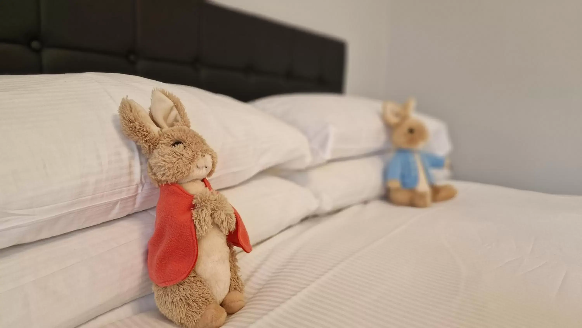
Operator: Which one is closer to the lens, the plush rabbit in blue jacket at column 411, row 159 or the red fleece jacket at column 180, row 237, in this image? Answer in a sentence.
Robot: The red fleece jacket is nearer the lens.
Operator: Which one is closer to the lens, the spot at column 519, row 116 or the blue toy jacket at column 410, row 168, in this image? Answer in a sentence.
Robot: The blue toy jacket at column 410, row 168 is nearer the lens.
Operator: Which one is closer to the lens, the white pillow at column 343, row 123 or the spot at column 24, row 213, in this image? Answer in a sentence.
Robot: The spot at column 24, row 213 is nearer the lens.
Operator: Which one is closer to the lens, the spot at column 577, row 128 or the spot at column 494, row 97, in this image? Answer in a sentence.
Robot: The spot at column 577, row 128 is nearer the lens.
